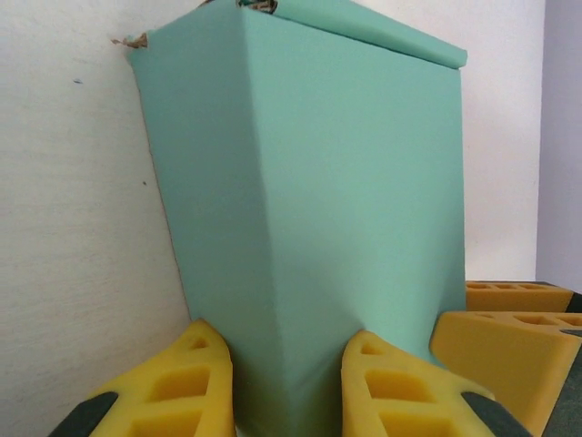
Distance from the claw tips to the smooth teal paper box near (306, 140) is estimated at 55 mm.
